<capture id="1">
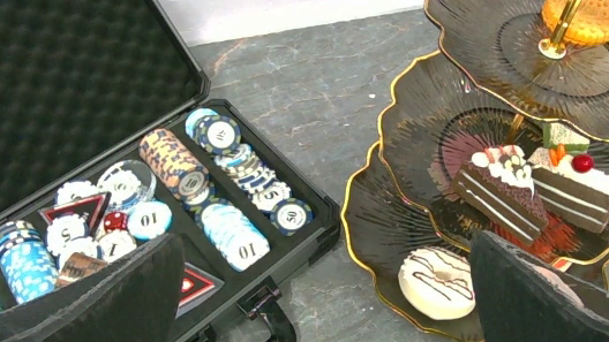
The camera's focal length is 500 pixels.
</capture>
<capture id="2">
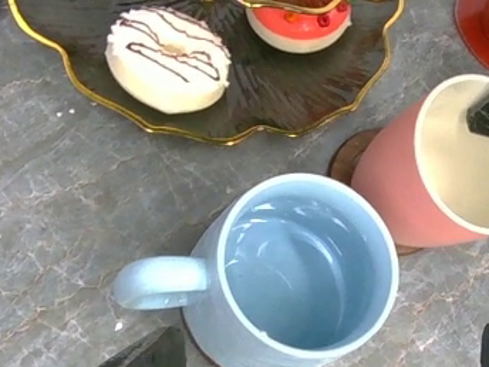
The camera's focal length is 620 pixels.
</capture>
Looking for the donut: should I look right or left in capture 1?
right

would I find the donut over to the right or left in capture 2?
left

